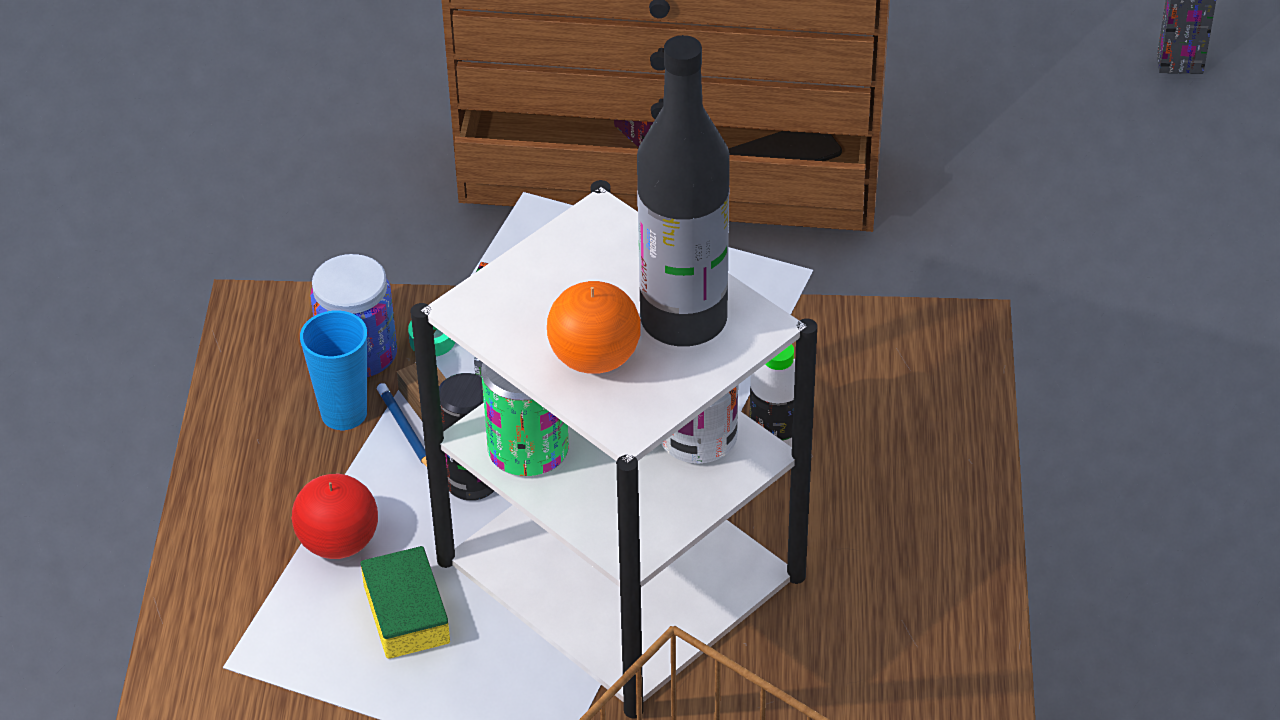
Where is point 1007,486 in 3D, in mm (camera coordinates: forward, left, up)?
(2704, -361, -124)

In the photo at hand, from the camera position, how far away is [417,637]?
255.4cm

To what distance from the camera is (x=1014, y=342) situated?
12.343 feet

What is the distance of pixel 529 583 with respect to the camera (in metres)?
2.62

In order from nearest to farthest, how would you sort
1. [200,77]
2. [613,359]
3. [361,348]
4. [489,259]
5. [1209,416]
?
[613,359] < [361,348] < [489,259] < [1209,416] < [200,77]

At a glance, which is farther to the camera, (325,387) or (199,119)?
(199,119)

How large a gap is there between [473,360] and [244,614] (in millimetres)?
386

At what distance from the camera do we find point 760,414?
106.69 inches

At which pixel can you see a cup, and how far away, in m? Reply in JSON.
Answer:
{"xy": [337, 366], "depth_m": 2.688}

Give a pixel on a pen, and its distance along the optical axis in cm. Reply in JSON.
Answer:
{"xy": [402, 422], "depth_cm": 275.8}

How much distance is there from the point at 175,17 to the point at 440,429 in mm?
1939

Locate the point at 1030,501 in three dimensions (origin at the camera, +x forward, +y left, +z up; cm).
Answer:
(356.5, -50.5, -18.3)

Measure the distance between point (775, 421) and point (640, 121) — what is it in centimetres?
121.5

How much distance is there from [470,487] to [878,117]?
1272 mm

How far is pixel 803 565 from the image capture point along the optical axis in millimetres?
2605

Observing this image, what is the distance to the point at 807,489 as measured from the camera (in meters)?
2.53

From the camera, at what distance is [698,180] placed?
7.316ft

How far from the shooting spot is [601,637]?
2570mm

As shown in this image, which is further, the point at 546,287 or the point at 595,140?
the point at 595,140
